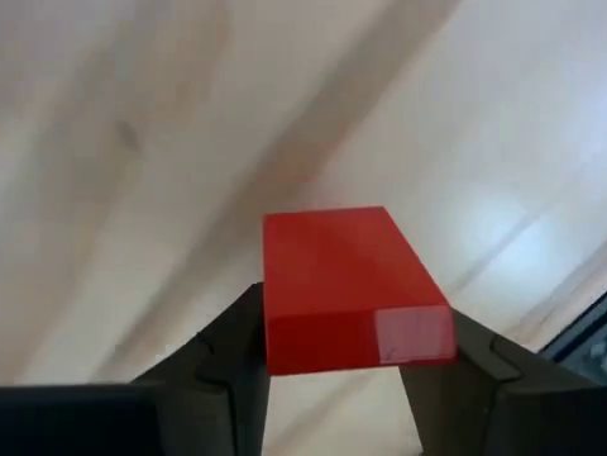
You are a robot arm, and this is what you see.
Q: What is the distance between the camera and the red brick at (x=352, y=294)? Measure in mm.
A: 71 millimetres.
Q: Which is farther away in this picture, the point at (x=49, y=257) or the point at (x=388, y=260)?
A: The point at (x=49, y=257).
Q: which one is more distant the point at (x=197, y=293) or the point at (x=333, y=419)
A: The point at (x=333, y=419).
